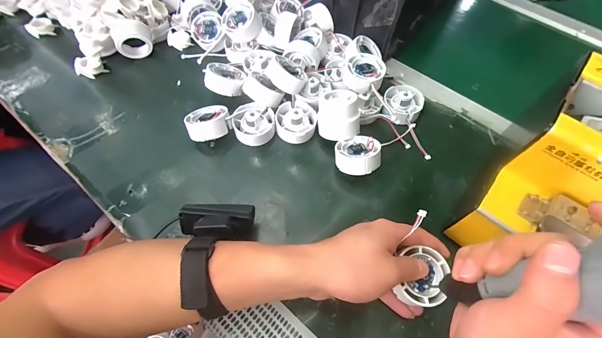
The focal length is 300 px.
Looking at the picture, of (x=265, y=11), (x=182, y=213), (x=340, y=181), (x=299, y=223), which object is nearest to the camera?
(x=182, y=213)

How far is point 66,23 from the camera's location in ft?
1.545

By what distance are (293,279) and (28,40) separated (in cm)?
60.3

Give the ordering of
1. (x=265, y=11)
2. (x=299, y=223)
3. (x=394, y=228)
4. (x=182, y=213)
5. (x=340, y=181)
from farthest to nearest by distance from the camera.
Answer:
(x=265, y=11) → (x=340, y=181) → (x=299, y=223) → (x=182, y=213) → (x=394, y=228)

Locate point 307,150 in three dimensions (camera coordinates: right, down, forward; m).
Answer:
(0.010, -0.025, 0.396)

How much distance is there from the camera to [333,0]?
441 millimetres

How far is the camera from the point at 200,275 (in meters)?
0.241

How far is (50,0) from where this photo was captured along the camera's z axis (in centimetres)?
48.3

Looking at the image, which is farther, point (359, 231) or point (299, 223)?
point (299, 223)

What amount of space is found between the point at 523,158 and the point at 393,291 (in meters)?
0.171

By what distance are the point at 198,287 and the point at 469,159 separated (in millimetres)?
356

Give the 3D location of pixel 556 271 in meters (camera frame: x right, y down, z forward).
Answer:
(0.118, 0.048, 0.136)

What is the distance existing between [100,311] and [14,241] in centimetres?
68.4

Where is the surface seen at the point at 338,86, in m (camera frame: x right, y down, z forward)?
(0.054, -0.120, 0.426)

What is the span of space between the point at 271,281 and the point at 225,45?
372 millimetres

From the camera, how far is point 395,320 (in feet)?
0.949

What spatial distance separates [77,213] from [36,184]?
0.187 m

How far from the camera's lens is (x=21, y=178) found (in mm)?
573

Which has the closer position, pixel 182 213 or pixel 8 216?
pixel 182 213

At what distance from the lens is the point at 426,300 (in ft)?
0.890

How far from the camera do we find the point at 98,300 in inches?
9.51

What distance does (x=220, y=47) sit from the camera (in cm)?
46.1

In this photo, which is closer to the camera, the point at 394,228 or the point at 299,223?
the point at 394,228
